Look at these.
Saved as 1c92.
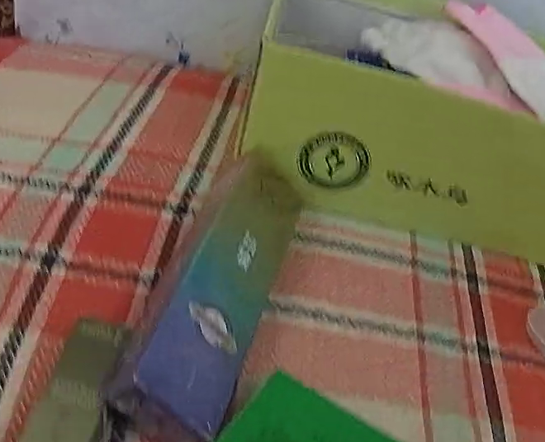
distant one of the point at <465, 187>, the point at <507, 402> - The point at <465, 187>
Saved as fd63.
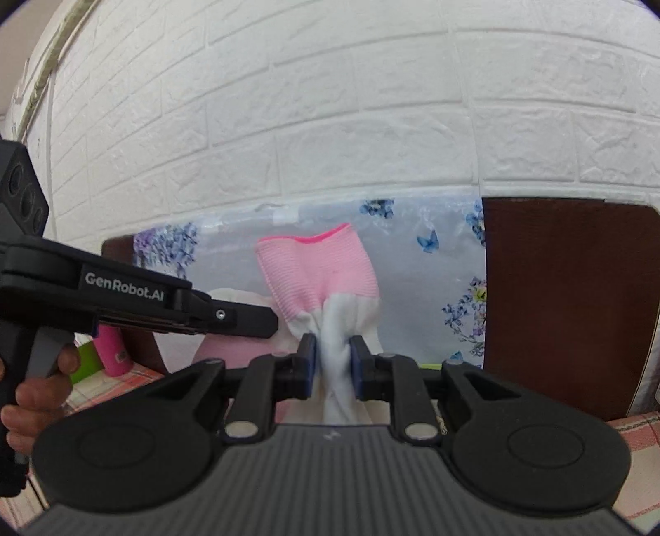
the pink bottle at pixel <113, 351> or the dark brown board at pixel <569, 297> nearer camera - The dark brown board
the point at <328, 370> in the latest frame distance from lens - 0.125 m
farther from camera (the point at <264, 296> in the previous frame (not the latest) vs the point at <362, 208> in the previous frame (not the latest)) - The point at <362, 208> in the previous frame (not the latest)
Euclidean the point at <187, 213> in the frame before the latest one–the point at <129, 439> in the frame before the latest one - 0.128 m
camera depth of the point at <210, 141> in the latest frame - 0.344 m
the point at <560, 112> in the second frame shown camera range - 0.196 m
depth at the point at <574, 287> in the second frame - 0.212 m
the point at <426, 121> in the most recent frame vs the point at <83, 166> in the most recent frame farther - The point at <83, 166> in the most recent frame
